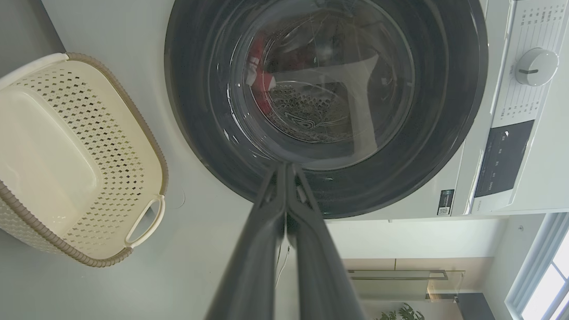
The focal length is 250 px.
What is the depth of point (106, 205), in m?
0.439
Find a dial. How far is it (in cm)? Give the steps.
Location: (536, 66)
Edge pixels: (530, 86), (541, 48)
Span in the image = √((541 - 530)² + (86 - 48)²) = 40 px
Real span ≈ 4.9 cm
Depth = focal length × real span / span in the image = 250 × 4.9 / 40 = 30.6 cm
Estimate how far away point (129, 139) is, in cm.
44.1
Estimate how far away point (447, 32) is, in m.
0.293
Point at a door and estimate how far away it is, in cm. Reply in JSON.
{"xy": [455, 117], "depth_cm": 33.1}
